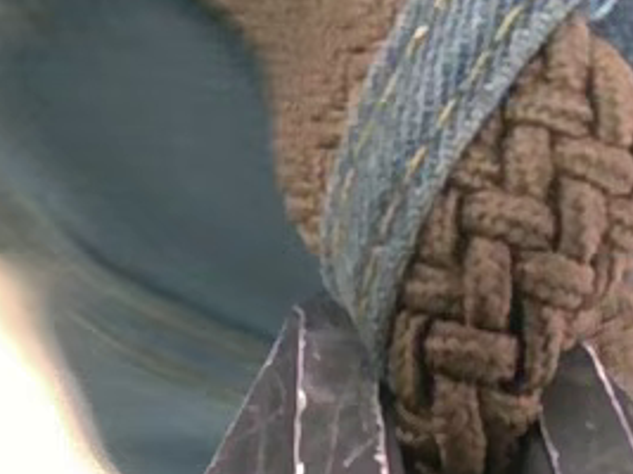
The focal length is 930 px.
Query: Is it the case that the spot at 84,423 is closer to the camera than the spot at 88,295?
Result: No
Query: How far does the camera sit from the belt located at 515,290?
Result: 6.6 centimetres
Query: Camera distance of the spot at 368,382?
Result: 6.6 centimetres
Query: Depth to the spot at 487,17, please.
Result: 6.8 centimetres
Query: From where this photo was taken, how far away is the spot at 411,212?
Result: 6.6 centimetres
Query: What's the camera's distance to the spot at 435,60?
Result: 6.8 centimetres
Query: distance from the spot at 368,382 to the spot at 411,212?
Result: 1.2 centimetres
Query: What's the camera depth reading for the spot at 62,444?
Result: 14.5 centimetres
